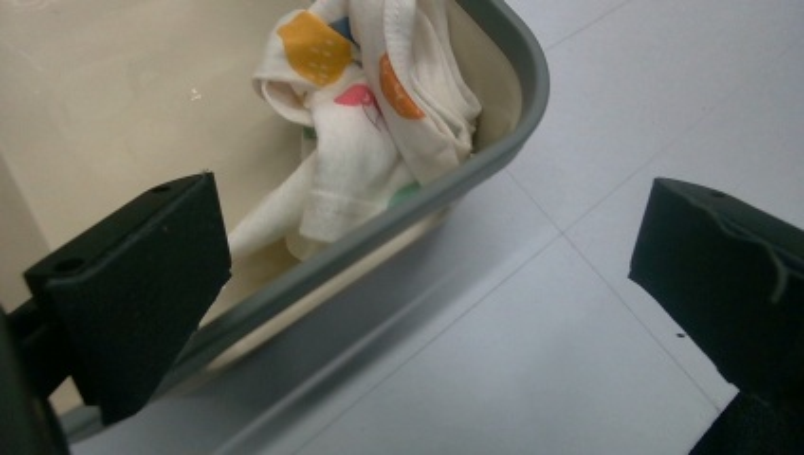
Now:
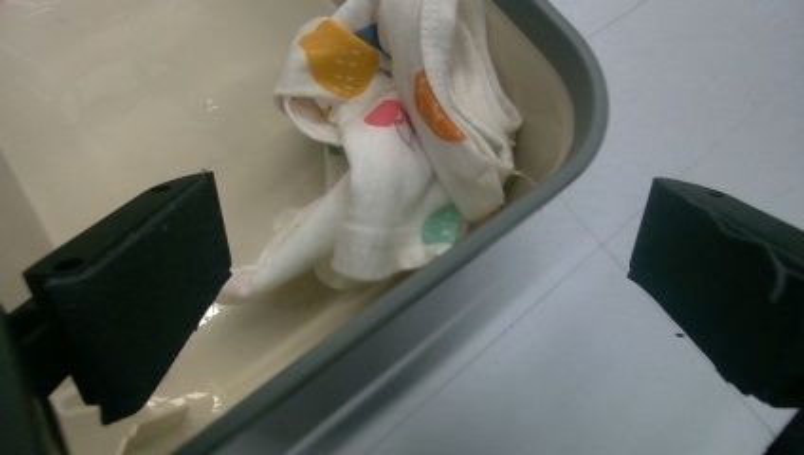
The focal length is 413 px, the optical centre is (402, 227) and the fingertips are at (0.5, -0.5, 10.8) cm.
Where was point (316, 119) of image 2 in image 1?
[292, 104]
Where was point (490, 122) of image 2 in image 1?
[450, 106]
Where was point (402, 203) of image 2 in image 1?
[368, 177]
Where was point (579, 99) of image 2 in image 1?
[526, 86]
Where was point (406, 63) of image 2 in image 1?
[372, 49]
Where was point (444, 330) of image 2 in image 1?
[410, 308]
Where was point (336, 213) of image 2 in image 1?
[305, 184]
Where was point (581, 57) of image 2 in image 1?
[528, 47]
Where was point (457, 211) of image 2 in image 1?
[419, 187]
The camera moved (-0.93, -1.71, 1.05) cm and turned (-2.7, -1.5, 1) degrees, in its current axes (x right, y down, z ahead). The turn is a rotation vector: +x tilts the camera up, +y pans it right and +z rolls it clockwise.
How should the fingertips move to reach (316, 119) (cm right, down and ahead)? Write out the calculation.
In image 1: (292, 104)
Lens distortion: small
With the camera's turn undone = (292, 104) rotated by (2.7, 1.5, -1) degrees = (300, 85)
Disparity in y = 85 − 119 = -34 px
Pixels from centre = 85 − 227 = -142 px
Depth = (focal length × move down − pixels from centre × move ahead) ÷ disparity = (413 × (-1.71) − (-142) × 1.05) ÷ (-34) = (-706.23 − (-149.1)) ÷ (-34) = -557.13 ÷ (-34) = 16.4 cm
Right of the camera = (x − centre x) × depth ÷ focal length = (316 − 402) × 16.4 ÷ 413 = -3.4 cm
Down from the camera = (y − centre y) × depth ÷ focal length = (119 − 227) × 16.4 ÷ 413 = -4.3 cm
Offset = (right, down, depth) − fingertips = (-3.4, -4.3, 16.4) − (0.5, -0.5, 10.8) = (-3.9, -3.8, 5.6) cm
Would closing now pinch that exact spot? no
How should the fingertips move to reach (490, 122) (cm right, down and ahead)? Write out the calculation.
In image 1: (450, 106)
Lens distortion: small
With the camera's turn undone = (450, 106) rotated by (2.7, 1.5, -1) degrees = (459, 83)
Disparity in y = 83 − 122 = -39 px
Pixels from centre = 83 − 227 = -144 px
Depth = (focal length × move down − pixels from centre × move ahead) ÷ disparity = (413 × (-1.71) − (-144) × 1.05) ÷ (-39) = (-706.23 − (-151.2)) ÷ (-39) = -555.03 ÷ (-39) = 14.2 cm
Right of the camera = (x − centre x) × depth ÷ focal length = (490 − 402) × 14.2 ÷ 413 = 3.0 cm
Down from the camera = (y − centre y) × depth ÷ focal length = (122 − 227) × 14.2 ÷ 413 = -3.6 cm
Offset = (right, down, depth) − fingertips = (3.0, -3.6, 14.2) − (0.5, -0.5, 10.8) = (2.5, -3.1, 3.4) cm
Would closing now pinch that exact spot? no
